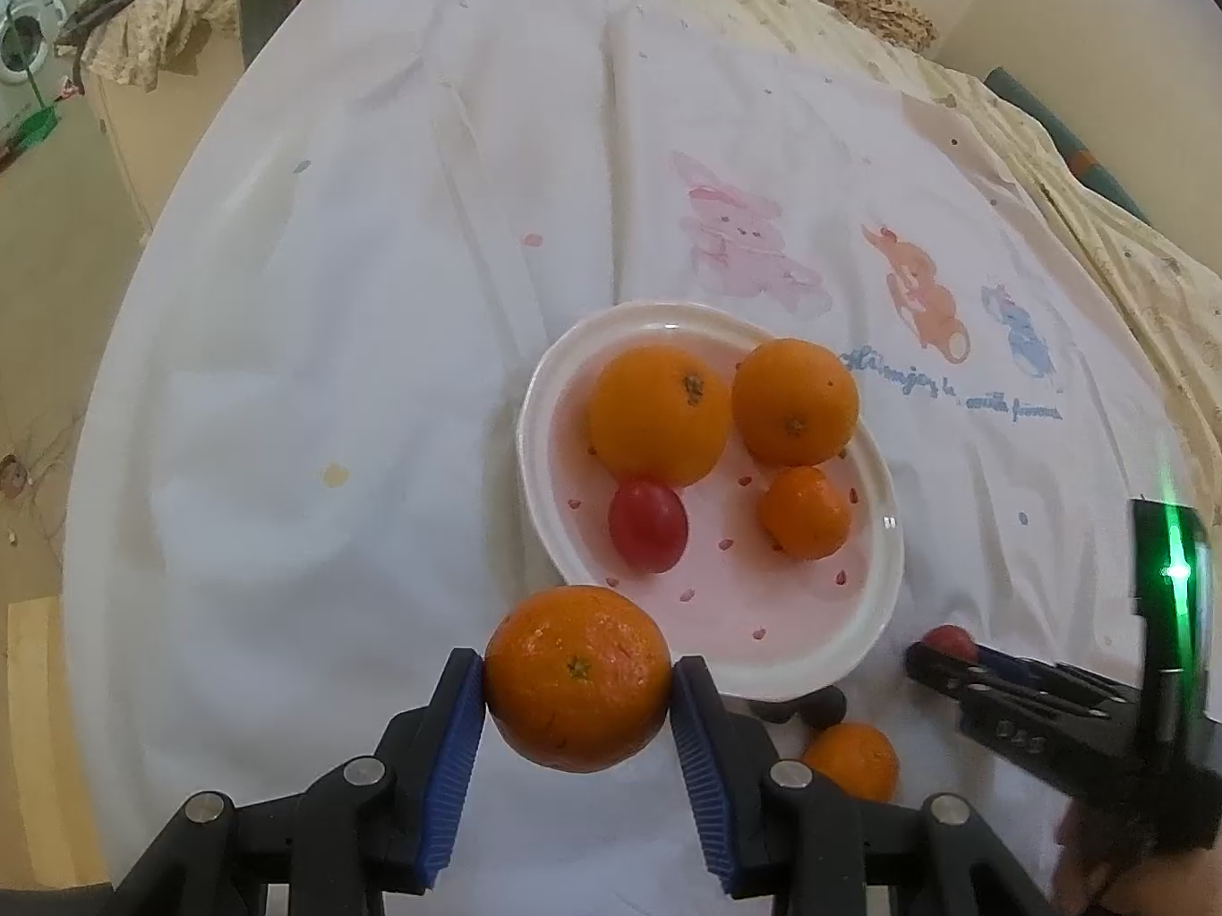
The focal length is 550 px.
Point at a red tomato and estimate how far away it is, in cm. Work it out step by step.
Position in the image: (644, 517)
Opposite edges: (648, 480), (648, 571)
Size in the image = 571 - 480 = 91 px
Real size ≈ 3.6 cm
Distance from the camera = focal length * real size / size in the image = 550 * 3.6 / 91 = 21.8 cm
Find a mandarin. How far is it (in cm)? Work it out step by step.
Position in the image: (659, 413)
Opposite edges: (588, 406), (730, 422)
Size in the image = sqrt((730 - 588)^2 + (422 - 406)^2) = 143 px
Real size ≈ 5.8 cm
Distance from the camera = focal length * real size / size in the image = 550 * 5.8 / 143 = 22.3 cm
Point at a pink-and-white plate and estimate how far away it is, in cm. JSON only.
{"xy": [778, 627], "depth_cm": 23.2}
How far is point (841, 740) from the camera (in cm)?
19.9
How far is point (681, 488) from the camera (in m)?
0.251
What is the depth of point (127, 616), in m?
0.159
